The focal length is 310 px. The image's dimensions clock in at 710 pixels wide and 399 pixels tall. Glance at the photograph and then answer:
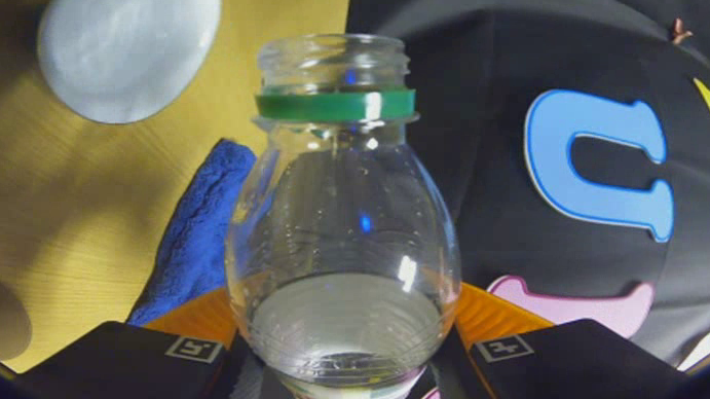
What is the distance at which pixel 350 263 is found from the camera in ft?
0.241

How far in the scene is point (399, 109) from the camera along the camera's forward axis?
0.236ft

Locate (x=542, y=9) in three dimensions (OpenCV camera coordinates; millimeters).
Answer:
(325, -348, 344)

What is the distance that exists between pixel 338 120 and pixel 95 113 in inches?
5.18

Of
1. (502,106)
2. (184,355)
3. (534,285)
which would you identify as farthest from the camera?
(502,106)

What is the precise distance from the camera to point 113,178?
138mm

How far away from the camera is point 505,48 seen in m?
0.400

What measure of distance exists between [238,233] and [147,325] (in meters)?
0.057

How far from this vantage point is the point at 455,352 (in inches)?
3.23

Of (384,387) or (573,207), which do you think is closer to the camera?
(384,387)

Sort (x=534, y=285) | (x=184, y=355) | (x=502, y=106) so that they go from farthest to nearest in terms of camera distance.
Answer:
(x=502, y=106) → (x=534, y=285) → (x=184, y=355)

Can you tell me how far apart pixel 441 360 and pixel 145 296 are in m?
0.220

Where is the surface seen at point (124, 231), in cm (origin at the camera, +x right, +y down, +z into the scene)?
(-15.1, 3.0, 16.1)

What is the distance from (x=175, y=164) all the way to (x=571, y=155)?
48.7cm

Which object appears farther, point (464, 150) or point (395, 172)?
point (464, 150)

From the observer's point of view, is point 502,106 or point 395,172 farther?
point 502,106

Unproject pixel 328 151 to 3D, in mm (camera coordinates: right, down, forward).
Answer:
(-6, -13, 73)

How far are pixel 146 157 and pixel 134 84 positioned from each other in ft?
0.195

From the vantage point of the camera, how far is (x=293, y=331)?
77 mm

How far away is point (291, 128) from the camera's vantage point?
0.071m

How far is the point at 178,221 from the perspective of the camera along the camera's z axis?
0.684 ft

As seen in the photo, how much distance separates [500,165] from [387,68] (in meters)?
0.391

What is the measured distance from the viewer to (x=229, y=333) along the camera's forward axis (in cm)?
8.7
